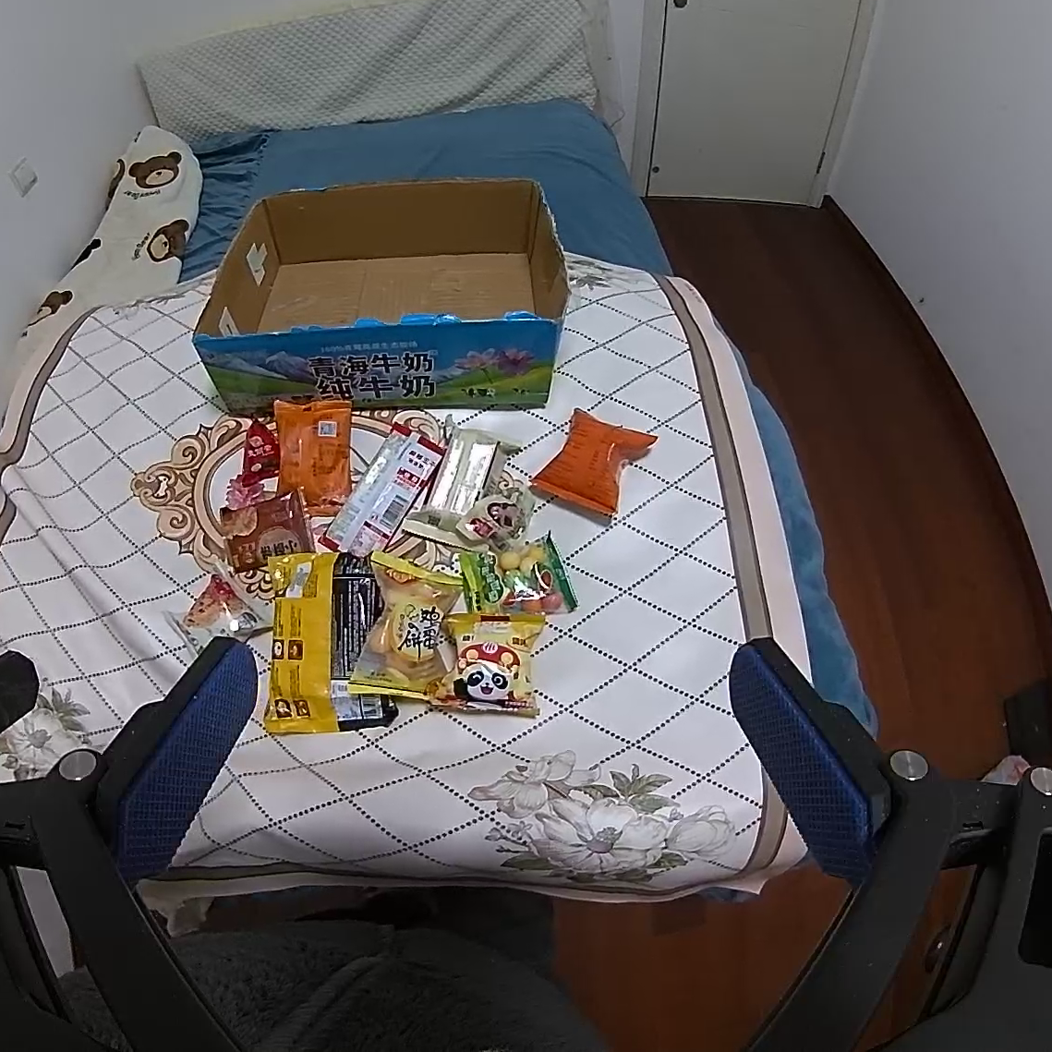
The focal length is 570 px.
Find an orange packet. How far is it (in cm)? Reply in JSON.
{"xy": [592, 462], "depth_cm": 35.1}
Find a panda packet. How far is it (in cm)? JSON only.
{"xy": [490, 665], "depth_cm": 28.5}
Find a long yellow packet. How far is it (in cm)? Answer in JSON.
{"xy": [301, 651], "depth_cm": 30.2}
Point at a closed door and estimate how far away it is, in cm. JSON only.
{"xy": [756, 18], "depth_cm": 107.3}
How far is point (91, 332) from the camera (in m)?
0.428
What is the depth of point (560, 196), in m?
1.124
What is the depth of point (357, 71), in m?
1.253
